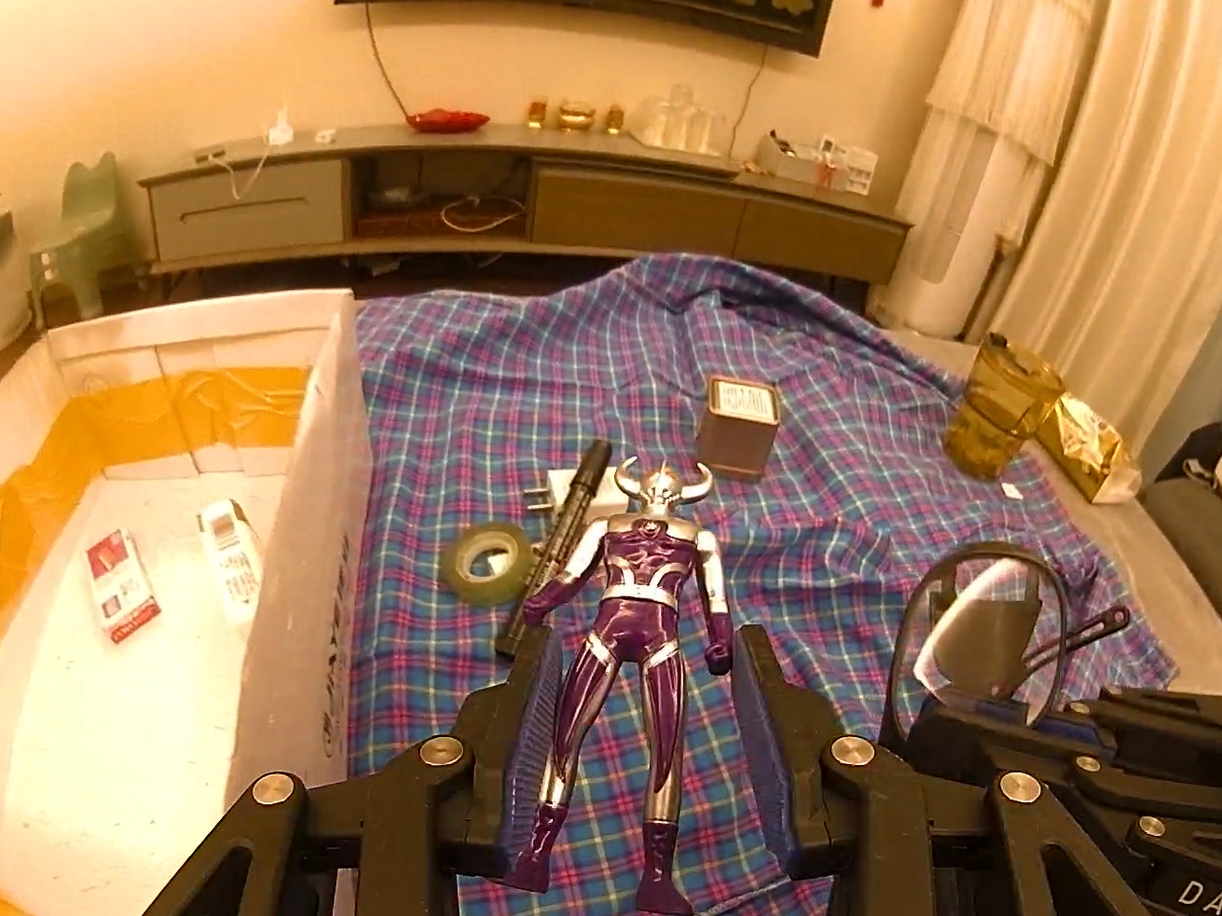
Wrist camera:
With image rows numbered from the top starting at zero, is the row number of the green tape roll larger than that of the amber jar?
yes
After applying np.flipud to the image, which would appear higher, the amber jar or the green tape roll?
the green tape roll
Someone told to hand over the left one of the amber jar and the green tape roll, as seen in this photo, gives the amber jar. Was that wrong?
yes
